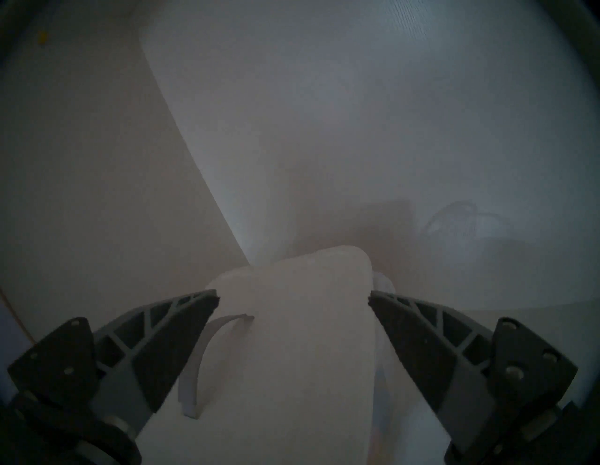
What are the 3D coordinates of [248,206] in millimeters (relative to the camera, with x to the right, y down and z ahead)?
(-126, -61, 588)

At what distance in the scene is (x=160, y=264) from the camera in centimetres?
50.9

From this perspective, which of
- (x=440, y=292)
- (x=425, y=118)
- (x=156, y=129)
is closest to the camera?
(x=425, y=118)

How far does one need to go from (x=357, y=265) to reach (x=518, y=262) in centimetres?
30.7

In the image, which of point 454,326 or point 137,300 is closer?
point 454,326

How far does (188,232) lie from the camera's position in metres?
0.571

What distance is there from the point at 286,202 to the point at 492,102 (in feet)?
1.345

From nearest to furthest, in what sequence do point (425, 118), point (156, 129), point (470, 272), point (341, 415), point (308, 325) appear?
1. point (341, 415)
2. point (308, 325)
3. point (425, 118)
4. point (470, 272)
5. point (156, 129)

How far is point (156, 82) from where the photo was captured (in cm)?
52.9

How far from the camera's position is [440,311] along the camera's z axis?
0.245 feet

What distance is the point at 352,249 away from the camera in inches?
13.36

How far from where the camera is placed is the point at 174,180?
1.827 feet

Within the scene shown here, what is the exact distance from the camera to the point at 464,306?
0.422m

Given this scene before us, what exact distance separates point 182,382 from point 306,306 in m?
0.149

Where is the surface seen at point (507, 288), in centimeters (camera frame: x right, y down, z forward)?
(39.4, 11.1, 36.0)

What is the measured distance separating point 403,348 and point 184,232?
0.584 m

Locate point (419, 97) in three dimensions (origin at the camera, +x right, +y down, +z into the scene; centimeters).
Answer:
(17.8, -19.2, 30.2)

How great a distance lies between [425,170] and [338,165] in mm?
150

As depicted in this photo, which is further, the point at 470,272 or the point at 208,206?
the point at 208,206

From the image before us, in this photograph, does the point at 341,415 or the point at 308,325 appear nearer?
the point at 341,415

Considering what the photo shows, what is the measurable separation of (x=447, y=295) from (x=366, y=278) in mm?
284

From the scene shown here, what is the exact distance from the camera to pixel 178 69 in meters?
0.477

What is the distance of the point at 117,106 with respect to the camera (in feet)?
1.486
